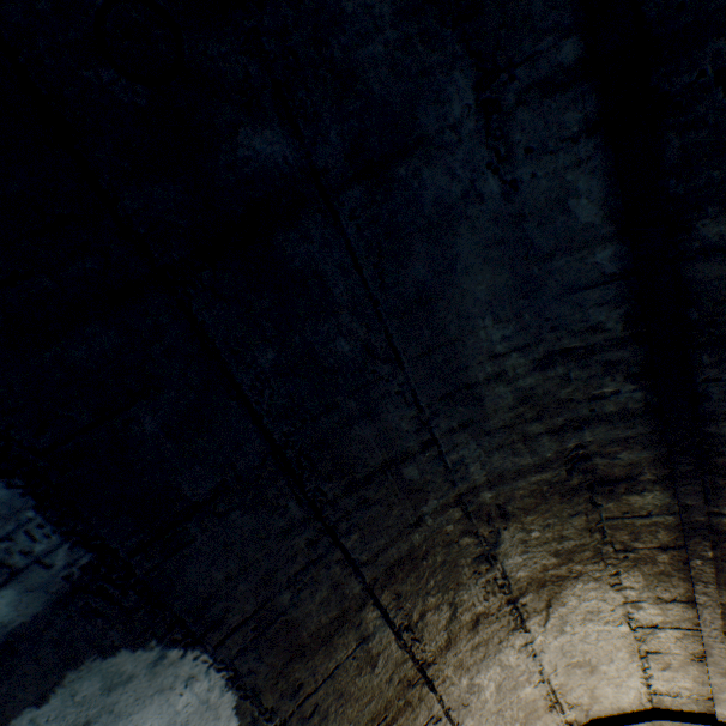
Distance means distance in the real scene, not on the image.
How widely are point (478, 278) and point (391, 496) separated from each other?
54 centimetres

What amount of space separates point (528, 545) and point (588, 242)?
2.71 ft

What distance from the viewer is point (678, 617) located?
1123mm

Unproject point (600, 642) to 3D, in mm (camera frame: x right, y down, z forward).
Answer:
(774, 911, 1234)

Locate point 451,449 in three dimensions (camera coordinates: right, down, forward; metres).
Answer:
(0.22, 0.21, 0.93)

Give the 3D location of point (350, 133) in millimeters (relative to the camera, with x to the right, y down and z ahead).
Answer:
(-23, -411, 691)

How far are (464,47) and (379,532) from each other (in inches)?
39.0

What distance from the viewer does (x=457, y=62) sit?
65 cm

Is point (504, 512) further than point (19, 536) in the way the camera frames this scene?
Yes

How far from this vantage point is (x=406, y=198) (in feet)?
2.40

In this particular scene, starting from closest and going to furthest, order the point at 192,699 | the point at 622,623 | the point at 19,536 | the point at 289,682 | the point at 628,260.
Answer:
the point at 19,536 → the point at 628,260 → the point at 192,699 → the point at 289,682 → the point at 622,623

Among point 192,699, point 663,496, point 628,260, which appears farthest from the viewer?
point 663,496

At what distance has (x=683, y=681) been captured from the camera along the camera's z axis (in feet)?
4.12

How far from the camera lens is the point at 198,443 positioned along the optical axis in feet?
2.37

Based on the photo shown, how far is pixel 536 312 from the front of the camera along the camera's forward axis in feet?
2.65

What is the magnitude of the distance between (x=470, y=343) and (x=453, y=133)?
40 cm

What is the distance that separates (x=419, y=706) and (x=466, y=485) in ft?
2.30

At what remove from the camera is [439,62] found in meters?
0.65

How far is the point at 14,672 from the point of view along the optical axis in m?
0.62

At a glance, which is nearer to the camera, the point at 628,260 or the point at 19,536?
the point at 19,536

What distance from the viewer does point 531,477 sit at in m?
0.98

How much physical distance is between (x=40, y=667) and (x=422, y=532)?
78 cm

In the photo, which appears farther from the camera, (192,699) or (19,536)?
(192,699)
